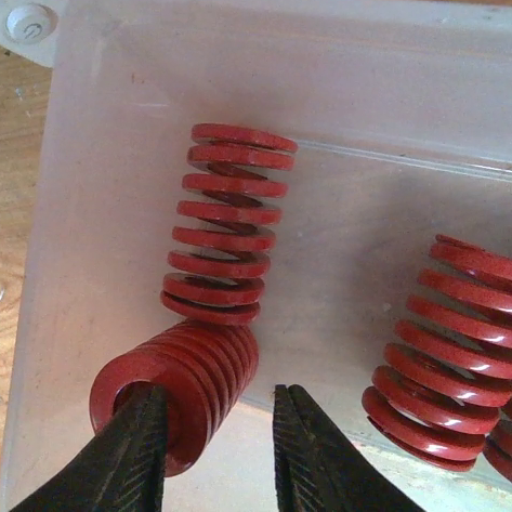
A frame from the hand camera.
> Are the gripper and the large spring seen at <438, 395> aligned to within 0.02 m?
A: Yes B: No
B
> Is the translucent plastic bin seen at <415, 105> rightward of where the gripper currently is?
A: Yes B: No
A
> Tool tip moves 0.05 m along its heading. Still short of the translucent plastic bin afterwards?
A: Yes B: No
B
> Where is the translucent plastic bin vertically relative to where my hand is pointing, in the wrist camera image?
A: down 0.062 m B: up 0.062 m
B
